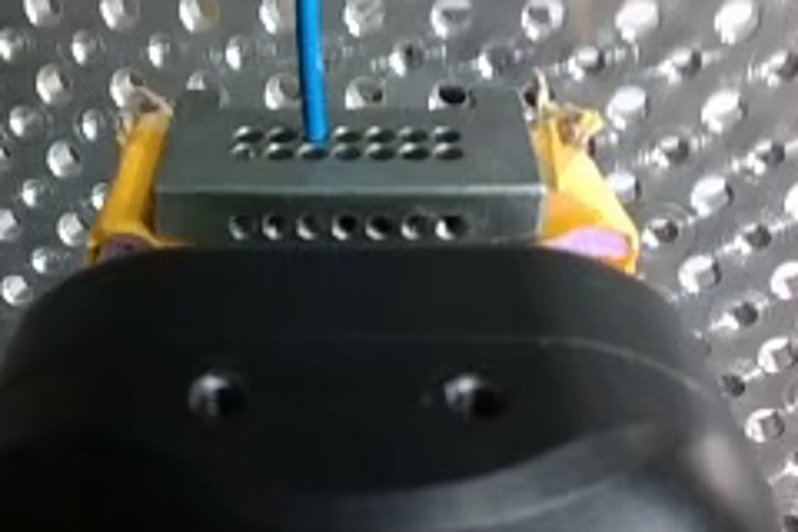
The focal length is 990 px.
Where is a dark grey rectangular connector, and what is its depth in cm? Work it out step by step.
Pixel: (420, 174)
Endpoints: (161, 166), (536, 166)
Span in pixels = 536 - 161 = 375 px
Actual span: about 4.2 cm
Distance from the camera = focal length * actual span / span in pixels = 990 * 4.2 / 375 = 11.1 cm
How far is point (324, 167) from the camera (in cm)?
11.2
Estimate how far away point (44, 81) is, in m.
0.256
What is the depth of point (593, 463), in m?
0.068
